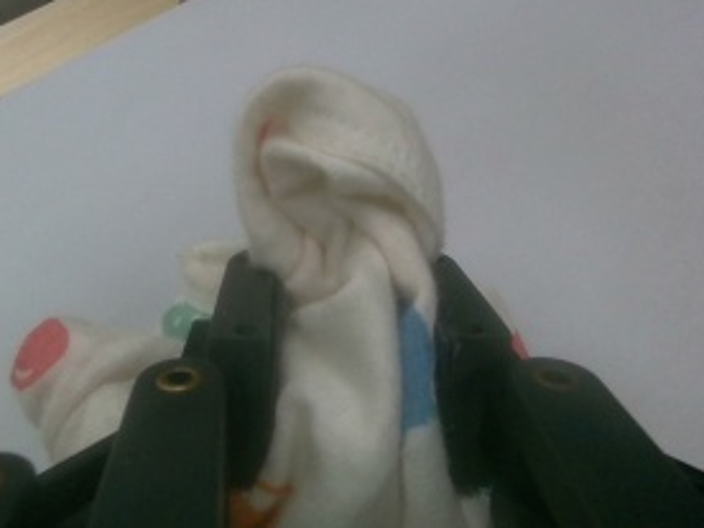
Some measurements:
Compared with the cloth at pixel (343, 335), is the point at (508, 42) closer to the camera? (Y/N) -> N
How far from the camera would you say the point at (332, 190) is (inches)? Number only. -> 3.5
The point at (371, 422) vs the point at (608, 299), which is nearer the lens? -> point at (371, 422)
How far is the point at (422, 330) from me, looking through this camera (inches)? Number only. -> 3.3
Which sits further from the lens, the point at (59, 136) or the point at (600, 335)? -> point at (59, 136)
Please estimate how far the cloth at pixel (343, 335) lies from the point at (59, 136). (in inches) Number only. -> 8.1
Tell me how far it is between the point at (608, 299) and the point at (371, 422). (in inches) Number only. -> 5.7
